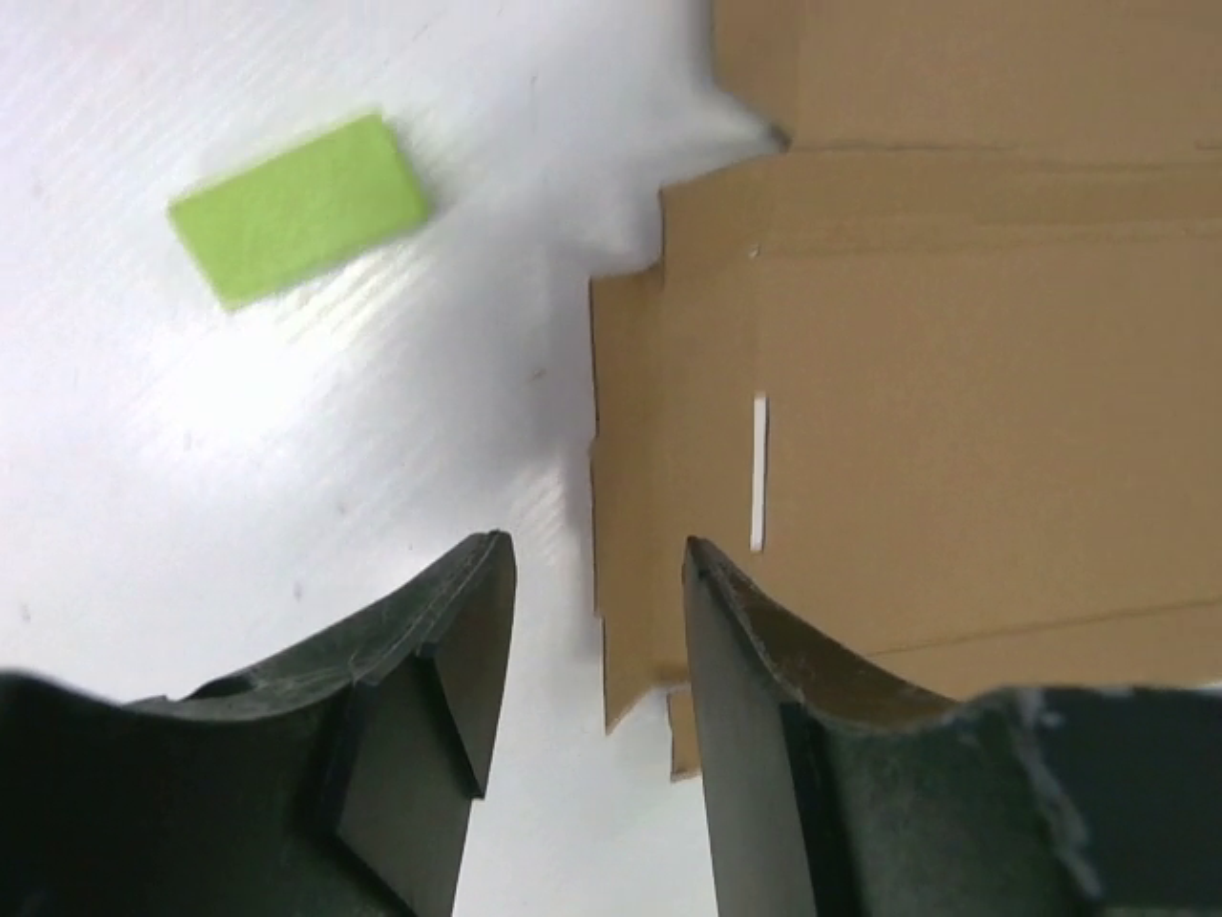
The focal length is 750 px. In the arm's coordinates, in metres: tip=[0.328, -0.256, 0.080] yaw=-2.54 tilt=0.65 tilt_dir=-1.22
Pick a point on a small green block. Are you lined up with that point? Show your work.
Small green block: at (270, 228)
Where the gripper would land if lowered straight down: (561, 461)
Offset right in the picture ≈ -0.065 m
Offset up in the picture ≈ 0.063 m
Picture right, in the arm's axes = (cos(yaw), sin(yaw)) = (cos(-2.54), sin(-2.54)) = (-0.824, -0.566)
Picture up, in the arm's axes = (-sin(yaw), cos(yaw)) = (0.566, -0.824)
Move = offset right · picture right + offset up · picture up = -0.065 · (-0.824, -0.566) + 0.063 · (0.566, -0.824) = (0.089, -0.015) m
Target = tip + move = (0.328, -0.256) + (0.089, -0.015) = (0.417, -0.271) m
Distance to move = √(0.089² + (-0.015)²) = 0.090 m
Lined up (within 0.02 m)? 0.090 ≥ 0.02, so no
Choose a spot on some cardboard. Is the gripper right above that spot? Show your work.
Cardboard: at (965, 287)
Where the gripper would land if lowered straight down: (561, 461)
Offset right in the picture ≈ 0.121 m
Offset up in the picture ≈ 0.049 m
Picture right, in the arm's axes = (cos(yaw), sin(yaw)) = (cos(-2.54), sin(-2.54)) = (-0.824, -0.566)
Picture up, in the arm's axes = (-sin(yaw), cos(yaw)) = (0.566, -0.824)
Move = offset right · picture right + offset up · picture up = 0.121 · (-0.824, -0.566) + 0.049 · (0.566, -0.824) = (-0.072, -0.109) m
Target = tip + move = (0.328, -0.256) + (-0.072, -0.109) = (0.256, -0.365) m
Distance to move = √((-0.072)² + (-0.109)²) = 0.131 m
Lined up (within 0.02 m)? 0.131 ≥ 0.02, so no
